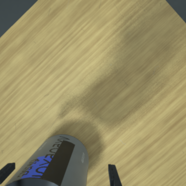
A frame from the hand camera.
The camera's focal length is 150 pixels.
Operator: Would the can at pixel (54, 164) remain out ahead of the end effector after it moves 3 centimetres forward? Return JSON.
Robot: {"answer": false}
